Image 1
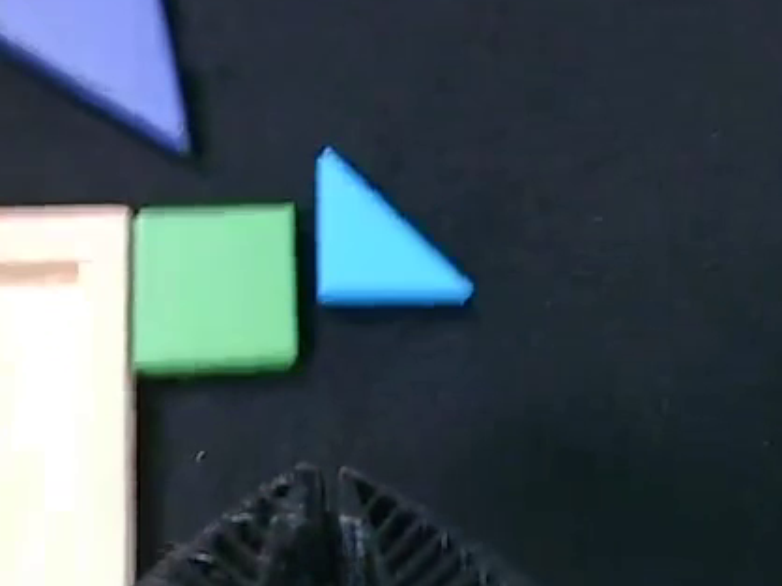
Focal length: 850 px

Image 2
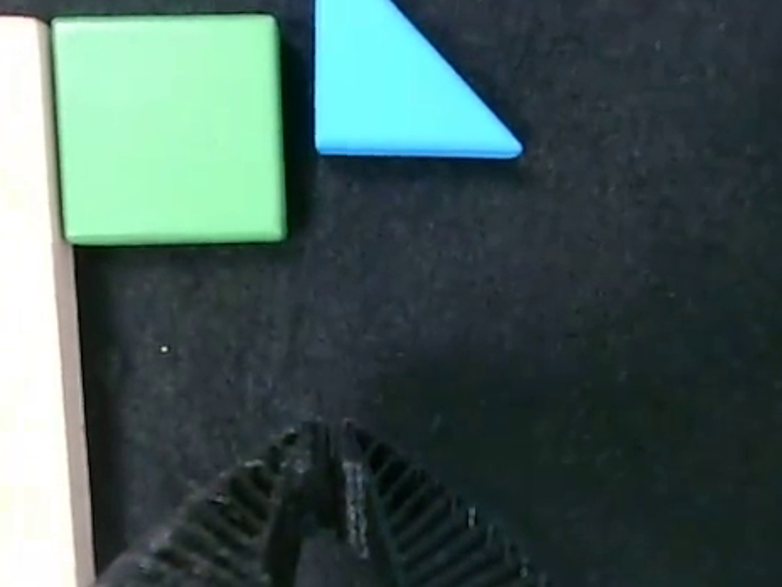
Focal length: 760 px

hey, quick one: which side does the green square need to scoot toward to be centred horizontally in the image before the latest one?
Right.
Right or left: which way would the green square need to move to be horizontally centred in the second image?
Right.
